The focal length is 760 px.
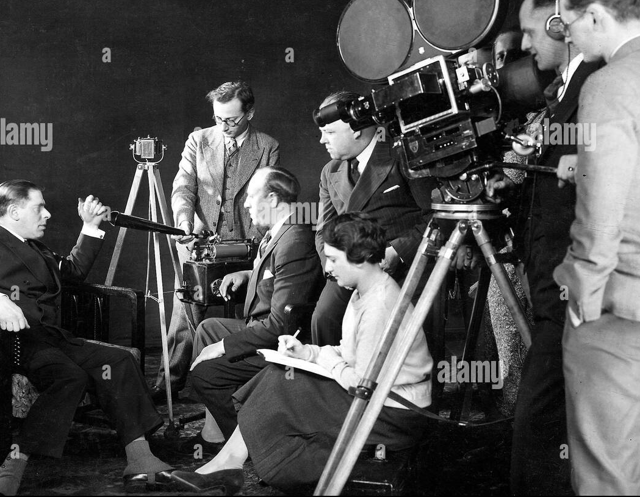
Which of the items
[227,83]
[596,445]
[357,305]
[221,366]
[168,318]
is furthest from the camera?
[168,318]

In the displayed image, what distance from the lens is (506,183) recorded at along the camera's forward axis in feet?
8.14

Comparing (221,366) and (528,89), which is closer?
(528,89)

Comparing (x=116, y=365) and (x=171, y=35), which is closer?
(x=116, y=365)

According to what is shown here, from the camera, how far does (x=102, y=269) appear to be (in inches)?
203

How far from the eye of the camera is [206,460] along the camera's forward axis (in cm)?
345

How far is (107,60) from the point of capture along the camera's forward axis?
4.84m

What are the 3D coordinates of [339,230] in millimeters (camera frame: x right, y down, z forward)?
(73, -67, 2856)

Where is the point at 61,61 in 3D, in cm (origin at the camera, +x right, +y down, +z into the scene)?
(-161, -117, 465)

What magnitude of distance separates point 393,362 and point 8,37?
10.6ft

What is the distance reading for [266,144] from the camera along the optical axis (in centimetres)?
439

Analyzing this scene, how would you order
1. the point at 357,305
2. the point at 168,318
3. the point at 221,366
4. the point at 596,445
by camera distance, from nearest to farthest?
the point at 596,445, the point at 357,305, the point at 221,366, the point at 168,318

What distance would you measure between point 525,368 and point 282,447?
3.11ft

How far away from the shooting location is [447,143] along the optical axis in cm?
244

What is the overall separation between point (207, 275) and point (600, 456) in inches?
88.2

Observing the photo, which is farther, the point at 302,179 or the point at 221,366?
the point at 302,179

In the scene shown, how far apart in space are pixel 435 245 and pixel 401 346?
354 millimetres

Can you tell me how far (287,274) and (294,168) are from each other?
2.20 meters

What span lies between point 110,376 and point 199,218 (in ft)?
4.67

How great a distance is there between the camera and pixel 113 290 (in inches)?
144

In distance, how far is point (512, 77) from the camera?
2.43 meters

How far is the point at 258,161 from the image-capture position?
4.37 metres

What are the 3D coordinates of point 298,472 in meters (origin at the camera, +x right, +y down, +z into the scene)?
(-0.08, 0.83, 2.80)
